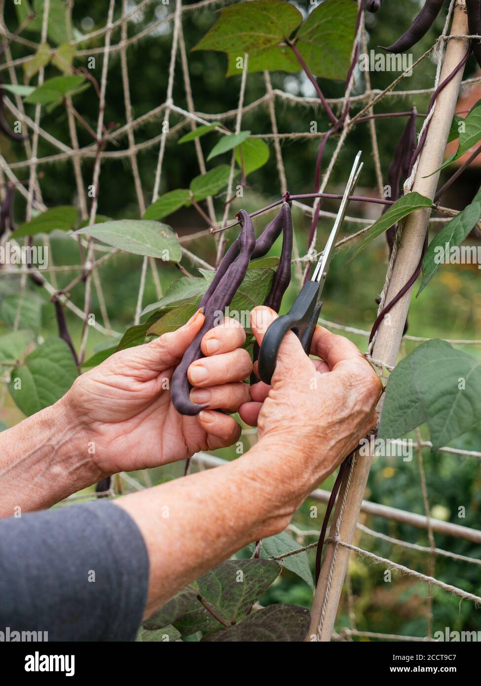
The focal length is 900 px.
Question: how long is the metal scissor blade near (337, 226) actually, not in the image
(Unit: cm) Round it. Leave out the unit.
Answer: 9

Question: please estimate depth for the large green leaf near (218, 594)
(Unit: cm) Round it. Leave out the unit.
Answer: 61

